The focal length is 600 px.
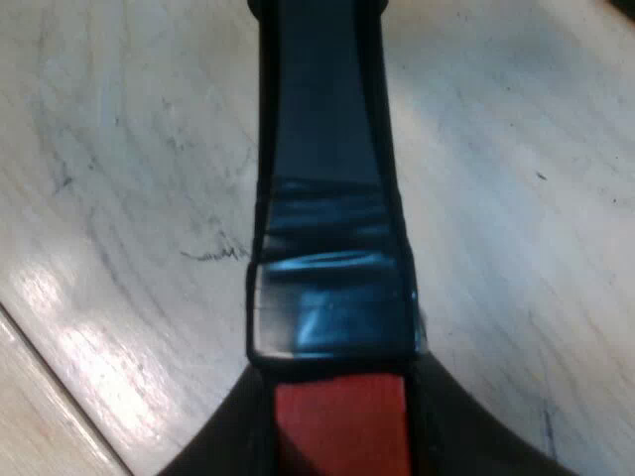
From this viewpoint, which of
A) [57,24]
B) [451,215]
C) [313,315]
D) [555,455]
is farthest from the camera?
[57,24]

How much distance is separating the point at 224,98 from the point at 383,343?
17.4cm

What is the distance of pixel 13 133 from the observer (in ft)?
0.774

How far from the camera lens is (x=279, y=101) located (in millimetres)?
95

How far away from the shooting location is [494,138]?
0.229m

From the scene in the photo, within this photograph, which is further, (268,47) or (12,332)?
(12,332)

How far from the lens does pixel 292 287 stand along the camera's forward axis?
88 millimetres

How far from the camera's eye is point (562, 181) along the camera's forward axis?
0.224m

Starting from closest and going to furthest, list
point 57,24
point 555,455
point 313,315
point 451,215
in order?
point 313,315 → point 555,455 → point 451,215 → point 57,24

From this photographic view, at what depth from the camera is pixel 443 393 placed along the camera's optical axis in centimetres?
8.7

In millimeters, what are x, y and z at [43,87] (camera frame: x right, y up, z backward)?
(-112, 64, -241)

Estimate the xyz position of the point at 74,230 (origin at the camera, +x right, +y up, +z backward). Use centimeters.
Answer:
(-9.3, 0.7, -22.5)

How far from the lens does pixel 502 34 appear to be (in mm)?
240

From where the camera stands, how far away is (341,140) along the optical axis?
0.093 meters

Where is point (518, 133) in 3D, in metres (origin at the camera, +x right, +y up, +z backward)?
(0.072, 0.043, -0.229)

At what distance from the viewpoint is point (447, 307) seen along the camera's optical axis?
0.213 metres

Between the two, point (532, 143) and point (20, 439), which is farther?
point (532, 143)

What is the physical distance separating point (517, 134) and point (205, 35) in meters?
0.128

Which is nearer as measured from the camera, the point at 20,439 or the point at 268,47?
the point at 268,47

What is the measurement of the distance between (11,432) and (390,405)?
171mm

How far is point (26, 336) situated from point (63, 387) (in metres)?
0.023

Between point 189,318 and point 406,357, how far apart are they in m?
0.142

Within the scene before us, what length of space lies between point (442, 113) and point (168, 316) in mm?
127
